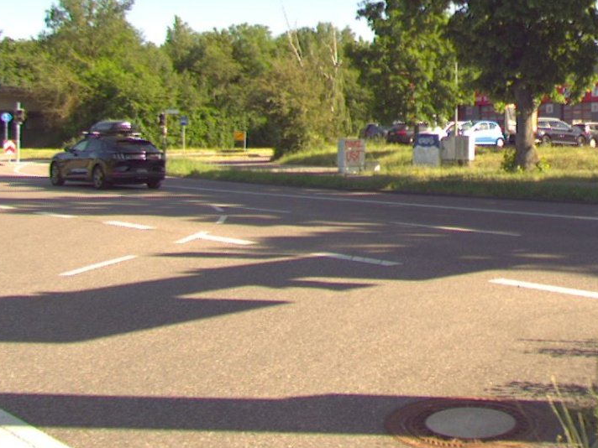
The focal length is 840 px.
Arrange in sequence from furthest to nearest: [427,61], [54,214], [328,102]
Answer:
[328,102]
[427,61]
[54,214]

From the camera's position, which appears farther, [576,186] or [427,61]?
[427,61]

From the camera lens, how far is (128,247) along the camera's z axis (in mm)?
12121

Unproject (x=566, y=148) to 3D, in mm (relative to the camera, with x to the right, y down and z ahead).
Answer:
(11691, -3114, 35500)

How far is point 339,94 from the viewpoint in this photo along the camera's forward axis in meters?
59.6

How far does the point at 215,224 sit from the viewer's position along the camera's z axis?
15.5m

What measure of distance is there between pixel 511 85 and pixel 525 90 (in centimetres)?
119

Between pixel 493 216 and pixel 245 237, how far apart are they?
5945 mm

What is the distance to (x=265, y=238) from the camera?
12.8 meters

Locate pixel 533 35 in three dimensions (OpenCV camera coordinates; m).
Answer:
(7.37, -5.76, 25.50)

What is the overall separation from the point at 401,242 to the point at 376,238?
0.69 metres

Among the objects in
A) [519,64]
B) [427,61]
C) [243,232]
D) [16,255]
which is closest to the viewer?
[16,255]

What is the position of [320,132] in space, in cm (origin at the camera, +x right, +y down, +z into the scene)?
(132, -527, 5090)

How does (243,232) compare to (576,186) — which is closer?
(243,232)

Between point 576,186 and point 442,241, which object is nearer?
point 442,241

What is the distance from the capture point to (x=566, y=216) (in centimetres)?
1720

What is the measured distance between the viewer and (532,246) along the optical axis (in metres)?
11.7

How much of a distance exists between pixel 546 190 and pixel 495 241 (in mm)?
10580

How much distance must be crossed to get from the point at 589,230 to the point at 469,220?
2777 millimetres

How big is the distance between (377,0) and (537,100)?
1514 centimetres

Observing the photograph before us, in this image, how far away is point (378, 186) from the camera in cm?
2729

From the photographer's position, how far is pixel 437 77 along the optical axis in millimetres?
39484

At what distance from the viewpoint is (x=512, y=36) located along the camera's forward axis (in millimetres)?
25357
